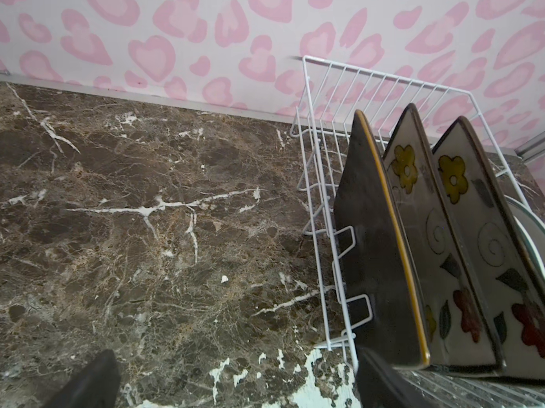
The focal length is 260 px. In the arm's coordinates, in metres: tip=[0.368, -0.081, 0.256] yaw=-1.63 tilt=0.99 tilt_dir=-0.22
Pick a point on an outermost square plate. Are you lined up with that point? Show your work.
Outermost square plate: pixel (544, 360)
Going straight down, the gripper lands at: (188, 366)
Error right in the picture ≈ 0.221 m
Error up in the picture ≈ 0.001 m
Picture right, in the arm's axes = (cos(yaw), sin(yaw)) = (cos(-1.63), sin(-1.63)) = (-0.059, -0.998)
Picture up, in the arm's axes = (-sin(yaw), cos(yaw)) = (0.998, -0.059)
Move = error right · picture right + error up · picture up = 0.221 · (-0.059, -0.998) + 0.001 · (0.998, -0.059) = (-0.012, -0.221) m
Target = tip + move = (0.368, -0.081) + (-0.012, -0.221) = (0.356, -0.302) m
Distance to move = √((-0.012)² + (-0.221)²) = 0.221 m
Lined up (within 0.02 m)? 0.221 ≥ 0.02, so no
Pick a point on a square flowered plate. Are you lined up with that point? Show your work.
Square flowered plate: pixel (463, 339)
Going straight down, the gripper lands at: (188, 366)
Error right in the picture ≈ 0.181 m
Error up in the picture ≈ 0.015 m
Picture right, in the arm's axes = (cos(yaw), sin(yaw)) = (cos(-1.63), sin(-1.63)) = (-0.059, -0.998)
Picture up, in the arm's axes = (-sin(yaw), cos(yaw)) = (0.998, -0.059)
Move = error right · picture right + error up · picture up = 0.181 · (-0.059, -0.998) + 0.015 · (0.998, -0.059) = (0.004, -0.182) m
Target = tip + move = (0.368, -0.081) + (0.004, -0.182) = (0.372, -0.263) m
Distance to move = √(0.004² + (-0.182)²) = 0.182 m
Lined up (within 0.02 m)? 0.182 ≥ 0.02, so no
